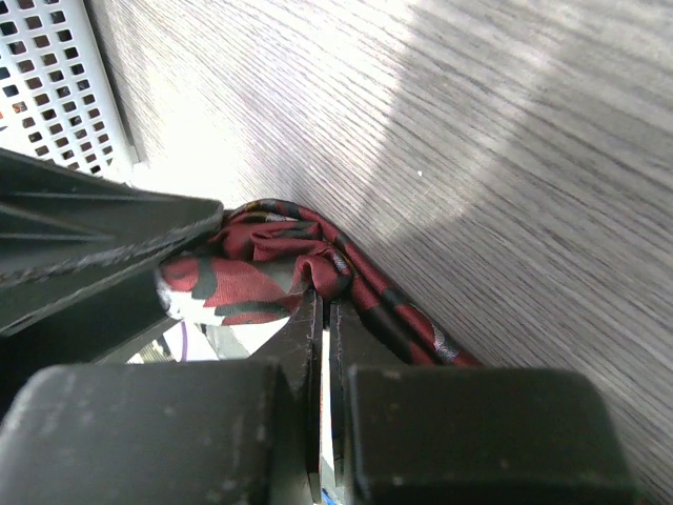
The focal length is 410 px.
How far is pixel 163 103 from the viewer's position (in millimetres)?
230

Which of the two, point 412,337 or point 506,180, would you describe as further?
point 412,337

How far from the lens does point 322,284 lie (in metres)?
0.13

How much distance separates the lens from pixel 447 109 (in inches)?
3.37

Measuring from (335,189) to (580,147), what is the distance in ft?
0.25

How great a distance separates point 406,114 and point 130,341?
11.6 centimetres

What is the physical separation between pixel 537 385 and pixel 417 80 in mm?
73

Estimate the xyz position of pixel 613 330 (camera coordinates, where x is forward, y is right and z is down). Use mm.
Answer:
(78, 52, 15)

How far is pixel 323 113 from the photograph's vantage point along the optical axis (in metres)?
0.12

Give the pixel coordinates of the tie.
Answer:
[252, 276]

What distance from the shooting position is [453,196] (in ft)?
0.31

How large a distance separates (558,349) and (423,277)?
39mm

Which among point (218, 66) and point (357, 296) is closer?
point (357, 296)

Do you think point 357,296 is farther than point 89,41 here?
No

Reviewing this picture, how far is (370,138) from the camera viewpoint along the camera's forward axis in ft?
0.35

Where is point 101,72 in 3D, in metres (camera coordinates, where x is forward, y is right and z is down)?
(0.277, -0.161, -0.123)

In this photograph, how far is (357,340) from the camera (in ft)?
0.32

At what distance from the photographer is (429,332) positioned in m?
0.12
